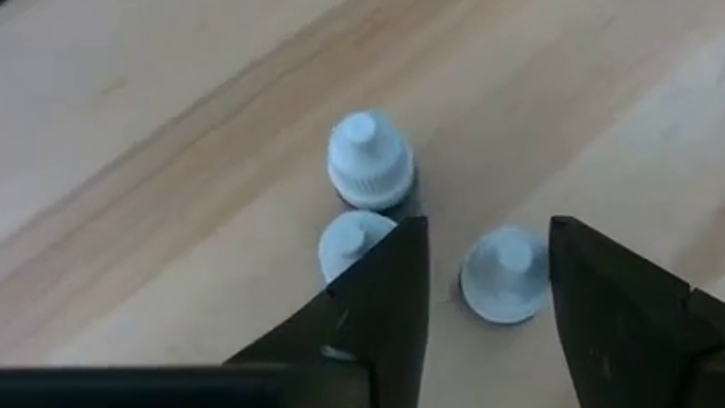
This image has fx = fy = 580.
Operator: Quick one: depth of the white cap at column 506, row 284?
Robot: approx. 122 mm
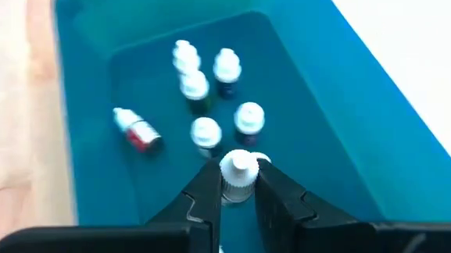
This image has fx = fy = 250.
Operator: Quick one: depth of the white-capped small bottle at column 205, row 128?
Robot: approx. 163 mm
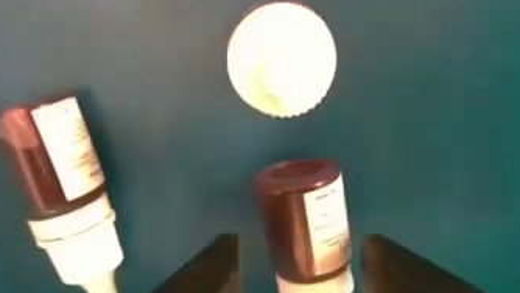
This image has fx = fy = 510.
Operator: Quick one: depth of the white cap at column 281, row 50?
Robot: approx. 77 mm
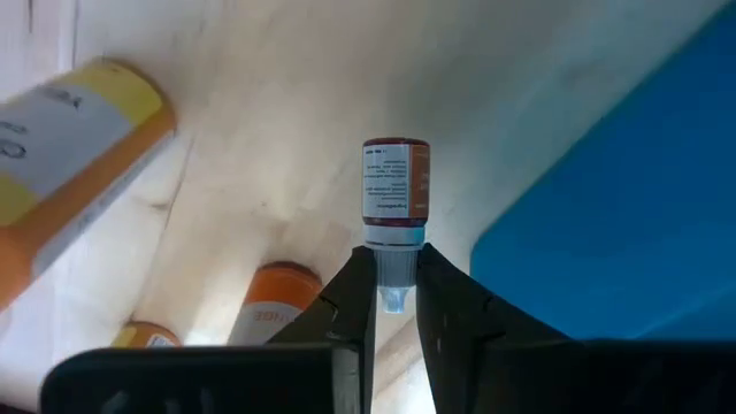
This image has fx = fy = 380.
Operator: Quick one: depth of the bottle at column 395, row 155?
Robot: approx. 97 mm
